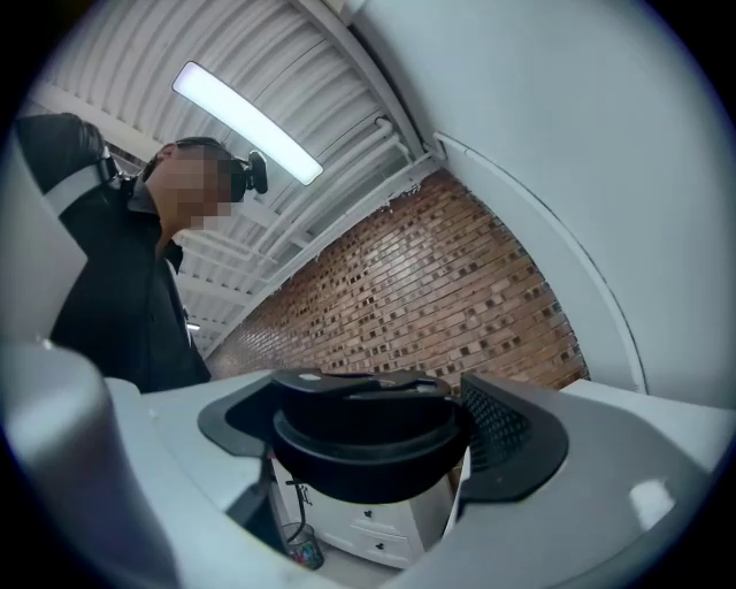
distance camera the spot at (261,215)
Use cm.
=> 160.4 centimetres.
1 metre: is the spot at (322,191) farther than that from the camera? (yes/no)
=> Yes.
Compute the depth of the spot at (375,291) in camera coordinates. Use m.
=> 1.297 metres.
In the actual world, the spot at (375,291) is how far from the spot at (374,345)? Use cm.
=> 39.5 centimetres.
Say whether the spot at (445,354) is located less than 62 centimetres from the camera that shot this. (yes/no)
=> No.
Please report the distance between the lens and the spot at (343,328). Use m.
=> 1.362 metres.
